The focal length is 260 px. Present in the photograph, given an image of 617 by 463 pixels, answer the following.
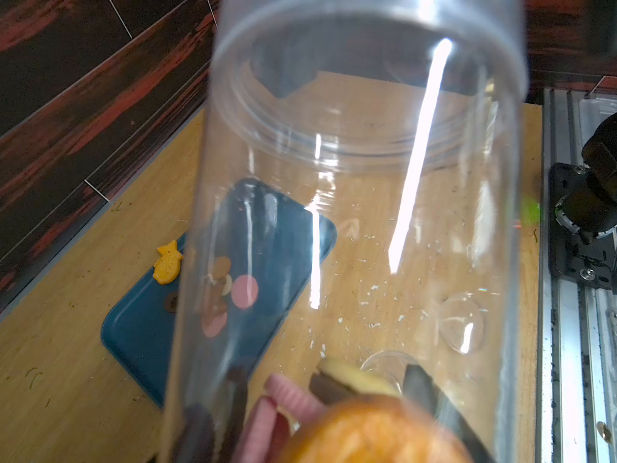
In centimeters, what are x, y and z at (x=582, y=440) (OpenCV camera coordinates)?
(28.2, 20.0, 24.9)

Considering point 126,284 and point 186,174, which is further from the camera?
point 186,174

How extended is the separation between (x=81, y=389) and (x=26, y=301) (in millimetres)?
186

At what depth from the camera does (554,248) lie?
0.339 m

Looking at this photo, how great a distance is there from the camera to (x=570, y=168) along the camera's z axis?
0.400 m

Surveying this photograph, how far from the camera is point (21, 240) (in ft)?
1.407

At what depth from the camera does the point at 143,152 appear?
0.563 m

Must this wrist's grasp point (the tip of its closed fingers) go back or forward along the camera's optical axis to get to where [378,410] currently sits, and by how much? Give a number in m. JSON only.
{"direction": "back", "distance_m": 0.020}

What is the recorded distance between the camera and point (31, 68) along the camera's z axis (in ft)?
1.276

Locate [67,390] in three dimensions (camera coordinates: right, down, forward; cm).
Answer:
(-30.6, 19.0, 34.4)

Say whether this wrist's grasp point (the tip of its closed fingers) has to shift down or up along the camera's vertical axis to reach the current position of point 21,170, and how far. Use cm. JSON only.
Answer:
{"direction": "up", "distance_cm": 13.6}

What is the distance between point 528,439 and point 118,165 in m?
0.735

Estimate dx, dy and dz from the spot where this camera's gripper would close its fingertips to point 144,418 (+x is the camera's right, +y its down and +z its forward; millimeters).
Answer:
(-199, 156, 221)

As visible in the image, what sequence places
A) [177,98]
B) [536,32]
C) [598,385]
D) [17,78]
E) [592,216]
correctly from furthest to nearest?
1. [177,98]
2. [536,32]
3. [17,78]
4. [592,216]
5. [598,385]

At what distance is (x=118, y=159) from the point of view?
52.5 centimetres

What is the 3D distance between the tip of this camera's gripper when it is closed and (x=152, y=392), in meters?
0.330

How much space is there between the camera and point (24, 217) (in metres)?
0.425

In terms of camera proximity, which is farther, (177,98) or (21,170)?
(177,98)

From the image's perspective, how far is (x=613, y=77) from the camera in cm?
45.8

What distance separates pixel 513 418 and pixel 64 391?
1.765 feet

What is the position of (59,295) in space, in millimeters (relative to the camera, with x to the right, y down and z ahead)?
(-383, 92, 419)

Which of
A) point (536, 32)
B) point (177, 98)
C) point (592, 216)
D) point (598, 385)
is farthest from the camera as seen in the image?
point (177, 98)

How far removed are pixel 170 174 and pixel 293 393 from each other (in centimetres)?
53.8

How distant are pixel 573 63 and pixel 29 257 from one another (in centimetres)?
101.3

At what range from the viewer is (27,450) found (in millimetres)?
317

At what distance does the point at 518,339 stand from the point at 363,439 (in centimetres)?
34.4
